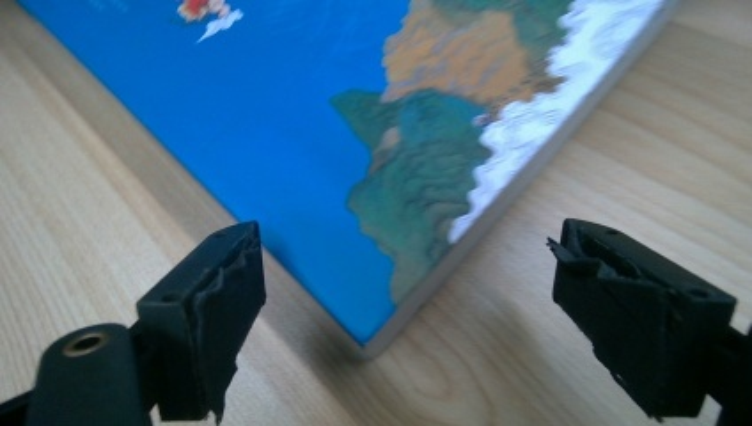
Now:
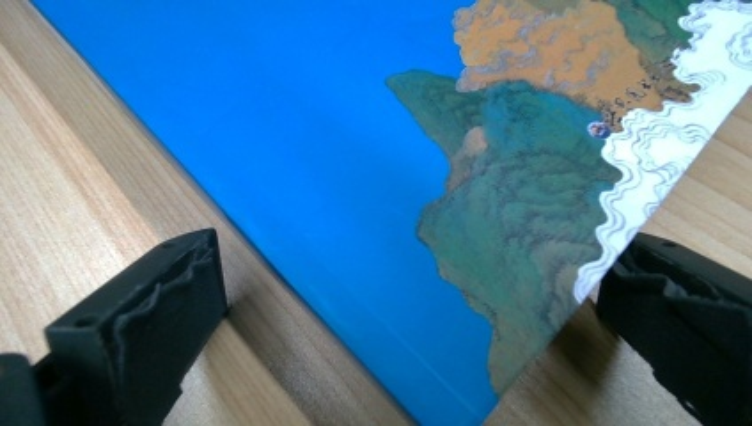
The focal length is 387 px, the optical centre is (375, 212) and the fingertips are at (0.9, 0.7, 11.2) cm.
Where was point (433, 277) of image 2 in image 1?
[355, 233]
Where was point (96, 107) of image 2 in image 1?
[129, 134]
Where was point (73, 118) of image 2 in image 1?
[114, 144]
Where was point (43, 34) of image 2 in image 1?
[88, 82]
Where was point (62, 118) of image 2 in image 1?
[107, 145]
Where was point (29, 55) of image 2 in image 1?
[80, 100]
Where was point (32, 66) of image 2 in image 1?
[83, 108]
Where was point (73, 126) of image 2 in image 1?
[115, 151]
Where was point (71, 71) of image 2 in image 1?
[110, 109]
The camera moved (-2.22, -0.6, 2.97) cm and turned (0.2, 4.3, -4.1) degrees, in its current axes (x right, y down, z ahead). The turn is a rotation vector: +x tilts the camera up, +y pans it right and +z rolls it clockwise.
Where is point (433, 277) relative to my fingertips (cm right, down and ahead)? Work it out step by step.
Match in image 1: (355, 233)
Lens distortion: small
With the camera's turn undone = (355, 233) rotated by (-0.2, -4.3, 4.1) degrees = (324, 232)
Shift in x = 324 - 433 = -109 px
Pixels from centre = 324 - 375 = -51 px
Depth = (focal length * move right - pixels from centre * move ahead) / shift = (387 * (-2.22) - (-51) * 2.97) / (-109) = (-859.14 - (-151.47)) / (-109) = -707.67 / (-109) = 6.5 cm
Right of the camera = (x - centre x) * depth / focal length = (433 - 375) * 6.5 / 387 = 1.0 cm
Down from the camera = (y - centre y) * depth / focal length = (277 - 212) * 6.5 / 387 = 1.1 cm
From the fingertips = (right, down, depth) - fingertips = (1.0, 1.1, 6.5) - (0.9, 0.7, 11.2) = (0.1, 0.4, -4.7) cm
Would the fingertips close on that exact spot? maybe
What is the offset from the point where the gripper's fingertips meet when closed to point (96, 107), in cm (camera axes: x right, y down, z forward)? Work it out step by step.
Match in image 1: (129, 134)
Lens distortion: small
With the camera's turn undone = (129, 134) rotated by (-0.2, -4.3, 4.1) degrees = (93, 112)
Shift in y = 112 - 107 = 5 px, too small to triangulate
Depth: about 12.3 cm
Right of the camera = (x - centre x) * depth / focal length = (96 - 375) * 12.3 / 387 = -8.9 cm
Down from the camera = (y - centre y) * depth / focal length = (107 - 212) * 12.3 / 387 = -3.3 cm
From the fingertips = (right, down, depth) - fingertips = (-8.9, -3.3, 12.3) - (0.9, 0.7, 11.2) = (-9.8, -4.0, 1.1) cm
Would the fingertips close on that exact spot? no
